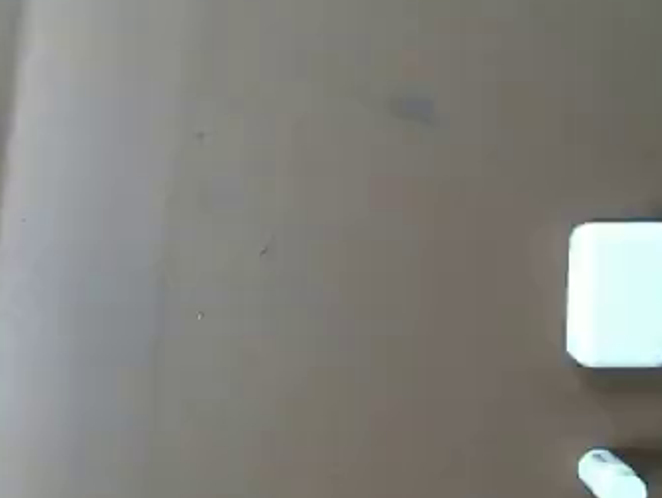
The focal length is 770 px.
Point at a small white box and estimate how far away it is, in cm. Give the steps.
Position in the image: (625, 278)
Edges: (627, 221), (627, 368)
Span in pixels = 368 - 221 = 147 px
Actual span: about 10.9 cm
Depth = focal length * actual span / span in pixels = 770 * 10.9 / 147 = 57.1 cm
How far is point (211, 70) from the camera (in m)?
0.581
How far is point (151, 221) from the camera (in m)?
0.598
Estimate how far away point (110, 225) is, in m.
0.599
